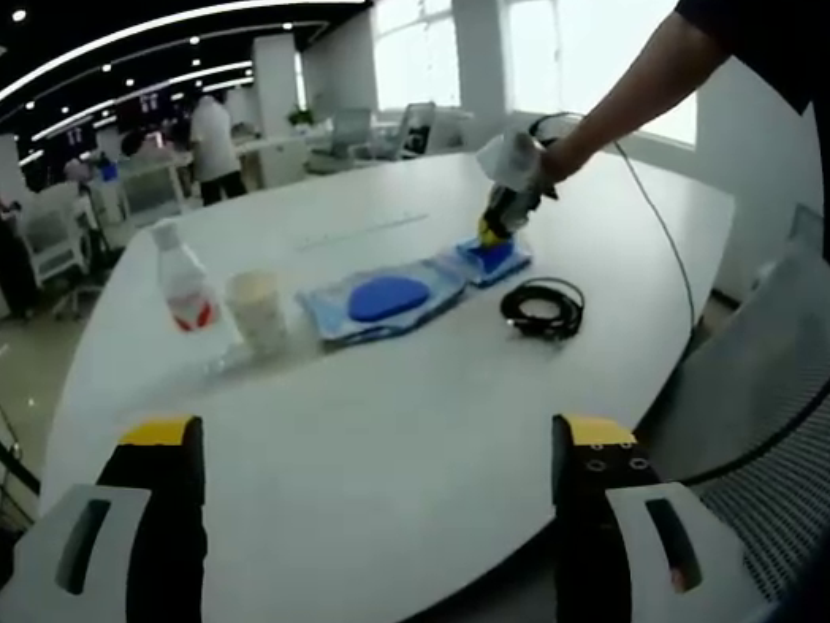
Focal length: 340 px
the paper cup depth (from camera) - 339 millimeters
